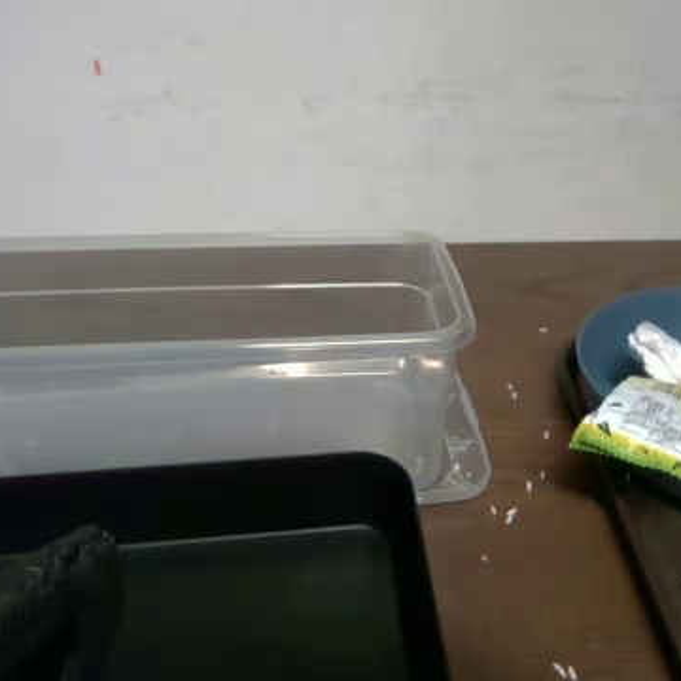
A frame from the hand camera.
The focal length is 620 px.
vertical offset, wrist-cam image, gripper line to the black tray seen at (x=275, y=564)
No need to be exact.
6in down
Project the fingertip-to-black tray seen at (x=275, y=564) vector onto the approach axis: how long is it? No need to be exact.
5in
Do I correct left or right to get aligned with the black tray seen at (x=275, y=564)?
left
